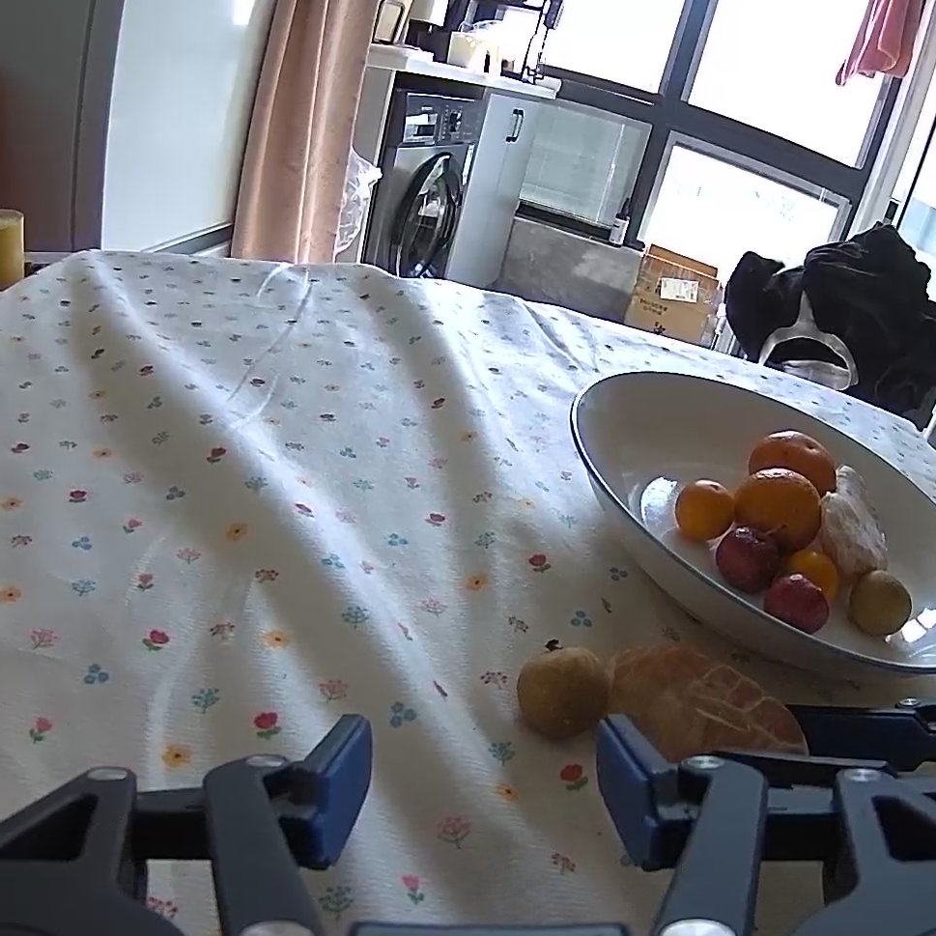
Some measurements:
(1) The small round brown fruit at (562, 689) is fixed in place. Closer to the camera or farther from it: which way does the white bowl at (648, 431) have to go to reach it?
Solution: closer
(2) In the image, is the small round brown fruit at (562, 689) down or up with respect to the white bowl at (648, 431)?
Solution: down
(3) Would the small round brown fruit at (562, 689) be too wide to fit between fingers spread 6 cm apart?
Solution: no
